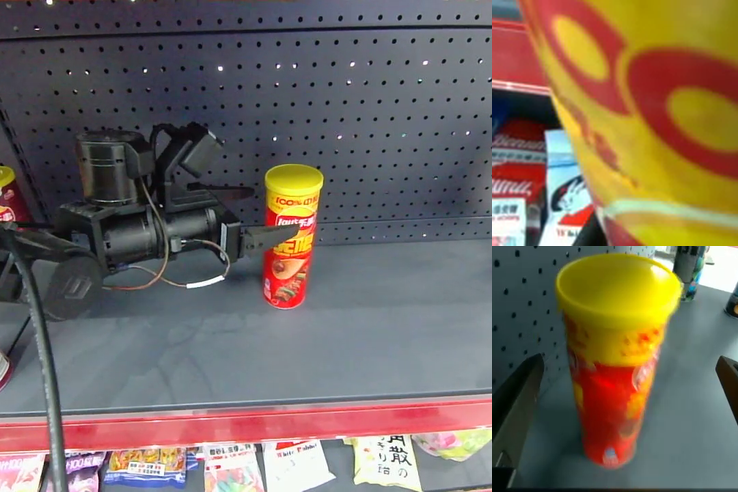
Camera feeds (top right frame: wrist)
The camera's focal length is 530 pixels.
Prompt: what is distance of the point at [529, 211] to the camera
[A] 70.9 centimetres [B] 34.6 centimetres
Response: A

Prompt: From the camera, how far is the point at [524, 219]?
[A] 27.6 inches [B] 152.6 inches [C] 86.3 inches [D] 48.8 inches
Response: A

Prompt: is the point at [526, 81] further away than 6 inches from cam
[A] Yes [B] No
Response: A

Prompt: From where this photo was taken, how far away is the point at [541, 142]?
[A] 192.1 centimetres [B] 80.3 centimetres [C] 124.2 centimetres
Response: B

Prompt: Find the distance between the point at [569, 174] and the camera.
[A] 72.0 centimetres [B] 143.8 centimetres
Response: A

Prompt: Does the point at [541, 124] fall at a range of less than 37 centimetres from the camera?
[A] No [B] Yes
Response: A

